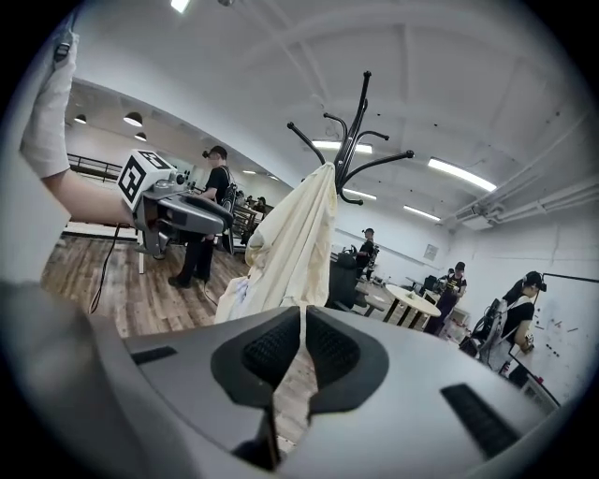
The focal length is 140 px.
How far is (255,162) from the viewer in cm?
304.1

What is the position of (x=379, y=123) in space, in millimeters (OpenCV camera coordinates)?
(1478, -2270, 2137)

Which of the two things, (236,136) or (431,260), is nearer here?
(236,136)

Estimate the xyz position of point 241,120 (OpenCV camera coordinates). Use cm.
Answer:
(-133.8, -249.2, 233.0)

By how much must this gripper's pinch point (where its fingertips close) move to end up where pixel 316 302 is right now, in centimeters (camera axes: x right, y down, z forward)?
(3.3, 8.2, 17.4)

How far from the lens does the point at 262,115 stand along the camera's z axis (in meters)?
2.57

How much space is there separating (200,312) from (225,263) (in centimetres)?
136.7

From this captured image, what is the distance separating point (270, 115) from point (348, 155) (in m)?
3.58

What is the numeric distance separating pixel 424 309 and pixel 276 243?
225.9 cm

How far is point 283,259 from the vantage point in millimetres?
294

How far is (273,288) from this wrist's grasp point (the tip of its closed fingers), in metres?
0.20

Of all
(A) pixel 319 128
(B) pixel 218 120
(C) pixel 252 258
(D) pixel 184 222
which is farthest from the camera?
(A) pixel 319 128

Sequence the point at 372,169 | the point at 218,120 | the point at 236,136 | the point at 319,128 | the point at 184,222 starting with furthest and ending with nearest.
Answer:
1. the point at 372,169
2. the point at 319,128
3. the point at 236,136
4. the point at 218,120
5. the point at 184,222

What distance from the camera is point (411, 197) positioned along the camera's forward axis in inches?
157.47

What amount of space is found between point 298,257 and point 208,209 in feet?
0.63

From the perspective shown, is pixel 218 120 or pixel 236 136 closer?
pixel 218 120

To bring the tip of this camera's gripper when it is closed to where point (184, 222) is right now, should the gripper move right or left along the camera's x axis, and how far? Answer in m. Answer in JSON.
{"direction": "left", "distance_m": 0.160}

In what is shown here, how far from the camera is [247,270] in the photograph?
2.53 m

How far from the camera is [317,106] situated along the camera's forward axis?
7.192ft

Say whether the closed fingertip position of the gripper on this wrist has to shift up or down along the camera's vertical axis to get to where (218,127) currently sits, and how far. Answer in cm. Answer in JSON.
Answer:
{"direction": "up", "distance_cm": 215.5}

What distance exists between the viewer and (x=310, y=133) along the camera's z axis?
3.12m

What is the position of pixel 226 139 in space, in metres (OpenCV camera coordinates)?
(-1.550, -1.947, 2.262)

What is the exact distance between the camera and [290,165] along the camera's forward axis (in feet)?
13.39

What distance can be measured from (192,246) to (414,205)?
239.96 inches

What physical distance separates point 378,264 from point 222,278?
5.38 metres

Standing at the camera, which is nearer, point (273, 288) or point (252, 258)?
point (273, 288)

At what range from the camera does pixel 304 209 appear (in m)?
0.29
